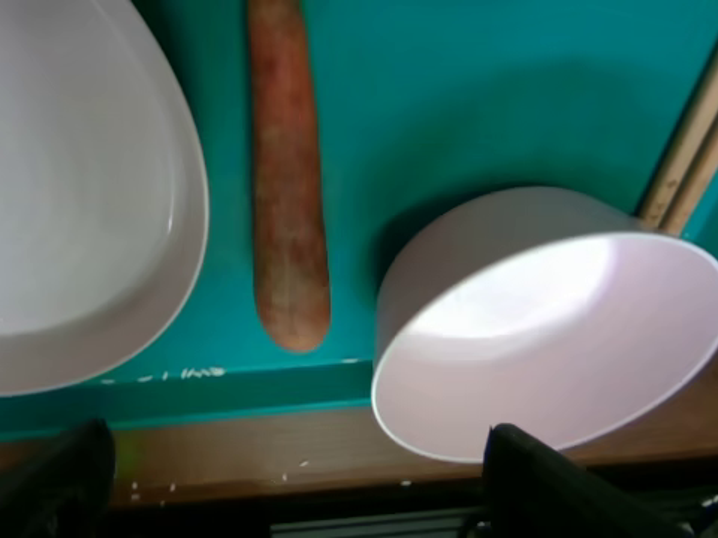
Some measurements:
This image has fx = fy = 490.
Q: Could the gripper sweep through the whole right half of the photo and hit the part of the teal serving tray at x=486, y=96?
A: yes
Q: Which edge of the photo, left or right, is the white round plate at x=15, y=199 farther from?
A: right
